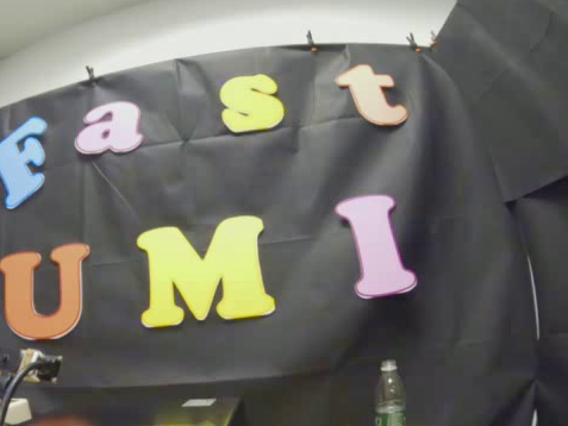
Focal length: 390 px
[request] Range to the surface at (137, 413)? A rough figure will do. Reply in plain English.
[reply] Close to 489 mm.
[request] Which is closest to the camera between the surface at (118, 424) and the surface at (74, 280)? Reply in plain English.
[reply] That's the surface at (118, 424).
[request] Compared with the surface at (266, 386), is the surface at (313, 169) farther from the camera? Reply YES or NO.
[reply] YES
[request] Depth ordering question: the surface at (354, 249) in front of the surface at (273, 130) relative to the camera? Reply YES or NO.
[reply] YES
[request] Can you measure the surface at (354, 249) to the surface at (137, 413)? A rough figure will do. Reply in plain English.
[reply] 712 mm
